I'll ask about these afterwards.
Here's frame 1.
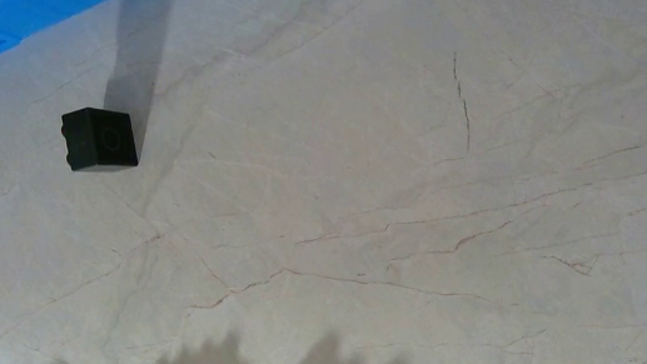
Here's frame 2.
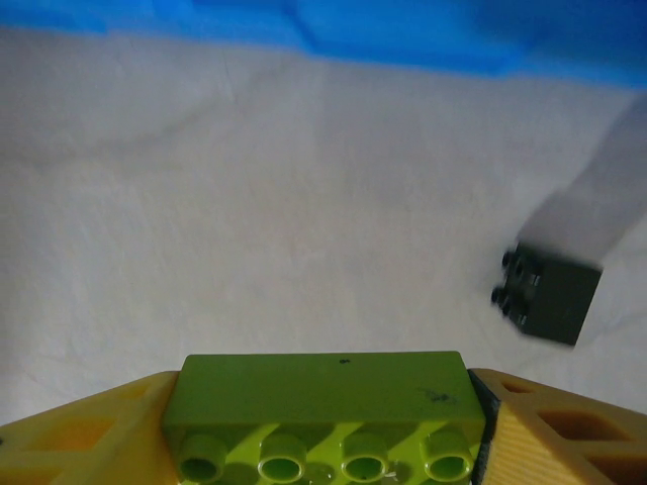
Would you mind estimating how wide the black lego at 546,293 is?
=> Just about 3.2 centimeters.
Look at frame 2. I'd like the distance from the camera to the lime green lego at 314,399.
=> Estimated at 8.0 centimeters.
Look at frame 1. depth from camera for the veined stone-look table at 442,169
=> Looks like 23.3 centimeters.
